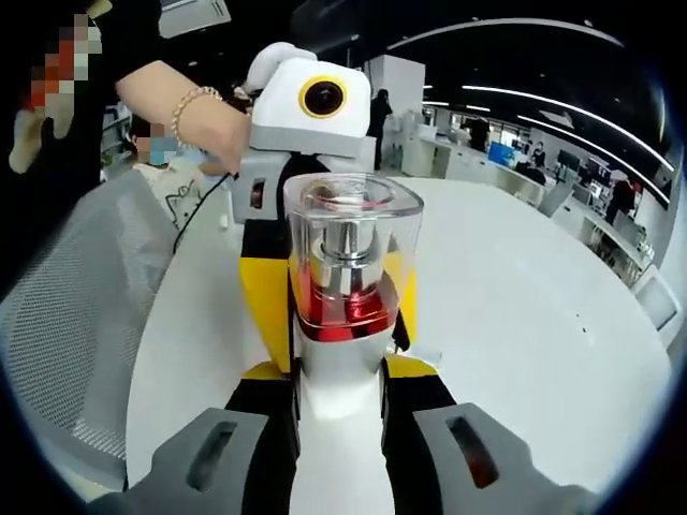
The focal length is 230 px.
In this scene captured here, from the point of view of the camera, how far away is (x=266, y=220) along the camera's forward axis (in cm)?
13.1

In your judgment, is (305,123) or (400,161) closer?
(305,123)

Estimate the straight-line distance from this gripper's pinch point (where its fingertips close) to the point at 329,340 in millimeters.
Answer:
61

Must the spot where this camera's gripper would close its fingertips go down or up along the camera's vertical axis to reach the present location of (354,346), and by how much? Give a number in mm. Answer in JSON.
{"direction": "up", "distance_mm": 24}

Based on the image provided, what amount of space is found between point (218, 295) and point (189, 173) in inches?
29.33

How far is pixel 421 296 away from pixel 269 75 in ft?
0.884

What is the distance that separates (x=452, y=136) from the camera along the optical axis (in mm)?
3549

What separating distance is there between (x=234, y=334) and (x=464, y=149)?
3.458 meters

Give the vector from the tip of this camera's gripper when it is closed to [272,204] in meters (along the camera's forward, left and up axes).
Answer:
(0.006, 0.053, 0.089)

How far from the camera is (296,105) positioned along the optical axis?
0.108 metres

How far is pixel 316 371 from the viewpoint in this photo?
8.6 cm

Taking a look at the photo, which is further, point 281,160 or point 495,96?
point 495,96

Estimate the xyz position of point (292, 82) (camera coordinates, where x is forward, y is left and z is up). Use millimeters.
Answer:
(96, 26, 98)

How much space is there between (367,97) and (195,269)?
30.7cm

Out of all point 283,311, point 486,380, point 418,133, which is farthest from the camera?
point 418,133

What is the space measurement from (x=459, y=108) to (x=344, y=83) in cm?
608.6

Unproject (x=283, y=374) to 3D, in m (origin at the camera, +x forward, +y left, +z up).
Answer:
(0.086, 0.024, -0.050)

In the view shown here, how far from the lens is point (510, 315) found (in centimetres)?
23.1

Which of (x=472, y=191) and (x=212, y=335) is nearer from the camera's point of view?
(x=212, y=335)

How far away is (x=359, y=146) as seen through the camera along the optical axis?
5.62 inches

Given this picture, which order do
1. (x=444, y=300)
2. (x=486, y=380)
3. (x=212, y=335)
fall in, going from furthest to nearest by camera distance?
(x=444, y=300) > (x=212, y=335) > (x=486, y=380)

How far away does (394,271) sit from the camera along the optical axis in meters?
0.071

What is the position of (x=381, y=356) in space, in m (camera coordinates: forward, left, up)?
(0.091, -0.018, -0.043)

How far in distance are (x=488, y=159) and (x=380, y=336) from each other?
291.4 cm

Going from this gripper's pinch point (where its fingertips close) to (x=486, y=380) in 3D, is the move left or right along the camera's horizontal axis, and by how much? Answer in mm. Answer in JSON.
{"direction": "right", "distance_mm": 132}

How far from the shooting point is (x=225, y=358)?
0.180 meters

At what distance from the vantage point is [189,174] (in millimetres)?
707
